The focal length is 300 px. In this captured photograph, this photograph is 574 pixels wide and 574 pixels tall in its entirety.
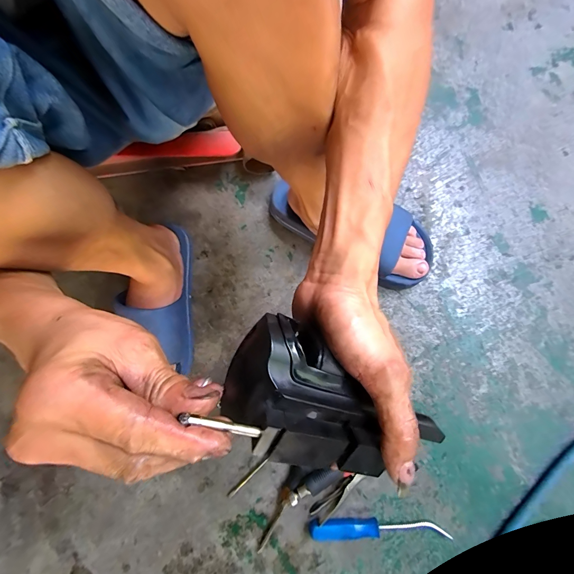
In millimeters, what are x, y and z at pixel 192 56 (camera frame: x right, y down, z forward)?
(-70, -169, 223)

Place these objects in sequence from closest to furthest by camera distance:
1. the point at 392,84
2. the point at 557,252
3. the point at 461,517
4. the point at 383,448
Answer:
the point at 383,448 < the point at 392,84 < the point at 461,517 < the point at 557,252

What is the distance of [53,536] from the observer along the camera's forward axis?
19.12 inches

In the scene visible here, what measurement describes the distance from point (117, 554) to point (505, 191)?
0.87 m

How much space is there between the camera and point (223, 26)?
156mm

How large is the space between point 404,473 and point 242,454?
0.38m

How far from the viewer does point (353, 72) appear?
22.2 centimetres

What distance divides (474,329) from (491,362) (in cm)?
5.5

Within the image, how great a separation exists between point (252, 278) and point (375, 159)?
340 mm

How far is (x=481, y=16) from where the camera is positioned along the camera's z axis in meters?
0.59

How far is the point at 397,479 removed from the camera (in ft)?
0.57

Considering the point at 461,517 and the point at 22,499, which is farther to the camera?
the point at 22,499

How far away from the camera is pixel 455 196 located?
520 millimetres

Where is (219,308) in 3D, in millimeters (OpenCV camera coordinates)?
(-115, 36, 517)

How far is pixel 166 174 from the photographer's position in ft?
1.83

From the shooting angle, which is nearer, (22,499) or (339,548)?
(339,548)

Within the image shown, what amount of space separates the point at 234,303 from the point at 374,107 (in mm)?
375

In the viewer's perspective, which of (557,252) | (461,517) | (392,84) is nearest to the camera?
(392,84)

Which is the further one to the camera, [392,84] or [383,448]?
[392,84]

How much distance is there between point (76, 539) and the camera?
1.582 ft

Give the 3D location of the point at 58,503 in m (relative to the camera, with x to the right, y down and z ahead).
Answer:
(-0.374, 0.354, 0.496)

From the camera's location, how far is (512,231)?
51.0 centimetres

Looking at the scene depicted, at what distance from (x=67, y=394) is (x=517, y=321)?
0.58 meters
